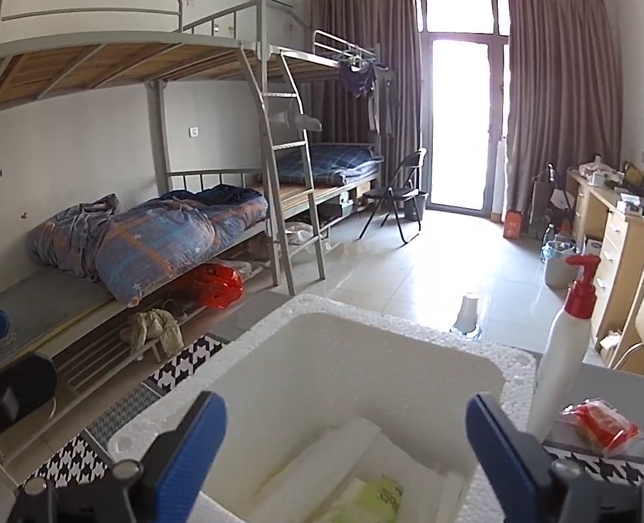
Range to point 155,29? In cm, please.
About 206.7 centimetres

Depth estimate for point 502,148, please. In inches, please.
About 125.7 inches

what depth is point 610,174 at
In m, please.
About 1.986 metres

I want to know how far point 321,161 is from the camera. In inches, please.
About 131.7 inches

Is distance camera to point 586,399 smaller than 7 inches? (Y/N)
N

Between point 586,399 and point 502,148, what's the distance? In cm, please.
About 352.2 centimetres

